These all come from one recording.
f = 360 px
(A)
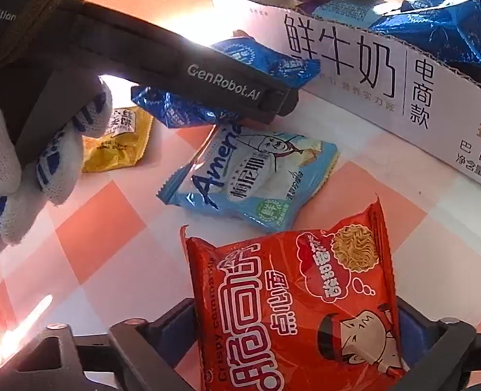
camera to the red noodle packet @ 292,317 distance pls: 123 mm
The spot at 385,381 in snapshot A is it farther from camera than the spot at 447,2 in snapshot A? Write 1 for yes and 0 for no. 0
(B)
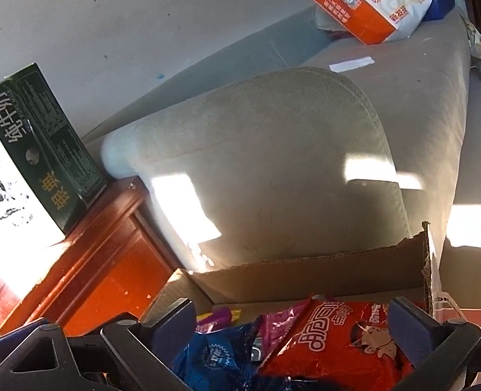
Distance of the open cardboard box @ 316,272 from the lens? 333 mm
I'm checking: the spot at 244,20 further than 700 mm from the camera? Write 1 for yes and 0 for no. 1
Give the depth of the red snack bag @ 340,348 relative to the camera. 198 mm
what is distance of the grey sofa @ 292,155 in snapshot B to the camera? 288 mm
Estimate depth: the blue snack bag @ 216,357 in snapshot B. 220 mm
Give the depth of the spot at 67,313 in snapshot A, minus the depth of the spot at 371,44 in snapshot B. -888 mm
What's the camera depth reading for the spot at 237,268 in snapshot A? 143 mm
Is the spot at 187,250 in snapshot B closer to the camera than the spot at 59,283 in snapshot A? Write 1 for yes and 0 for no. 0
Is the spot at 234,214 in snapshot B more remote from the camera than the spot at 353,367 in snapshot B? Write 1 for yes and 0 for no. 1
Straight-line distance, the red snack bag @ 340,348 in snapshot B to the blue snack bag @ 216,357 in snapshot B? 82 mm
